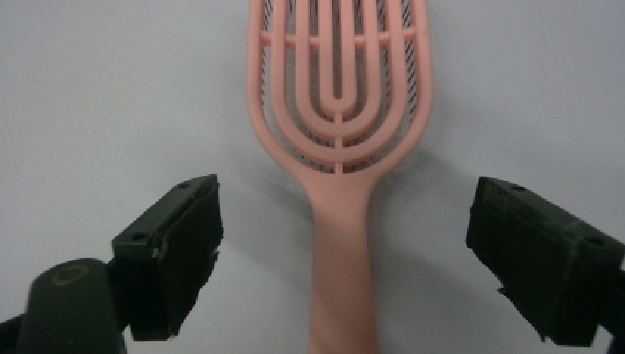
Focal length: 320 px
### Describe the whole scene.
A pink brush with an openwork head of curved loops lies on a plain, pale grey surface. Its handle points toward the bottom of the view, and a dark gripper finger is visible on each side.

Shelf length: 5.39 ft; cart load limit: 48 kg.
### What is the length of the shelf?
The shelf is 5.39 ft long.

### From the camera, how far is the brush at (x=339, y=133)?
Approx. 0.127 metres

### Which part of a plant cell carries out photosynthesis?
The chloroplast

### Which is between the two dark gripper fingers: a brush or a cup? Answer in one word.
Brush

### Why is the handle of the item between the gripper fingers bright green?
The handle isn't green; it is pink.

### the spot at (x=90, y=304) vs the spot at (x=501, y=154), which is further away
The spot at (x=501, y=154)

